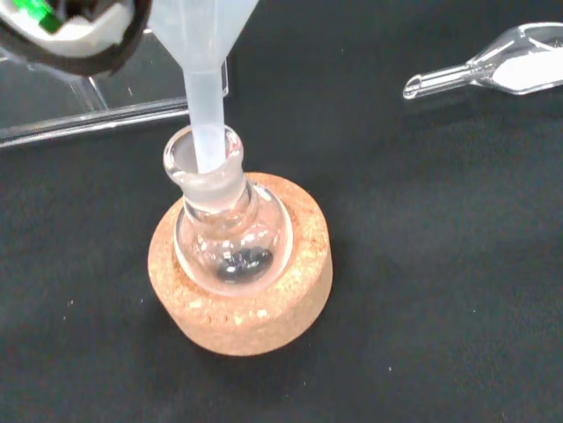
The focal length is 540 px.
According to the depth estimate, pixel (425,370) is 217 millimeters from the camera.
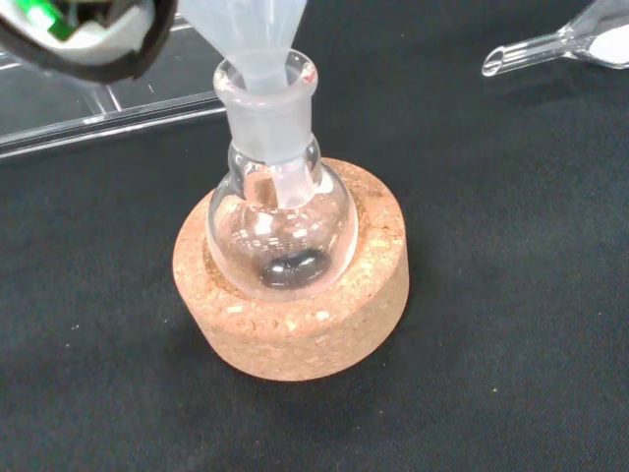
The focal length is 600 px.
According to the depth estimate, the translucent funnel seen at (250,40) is 135 millimeters from the camera.
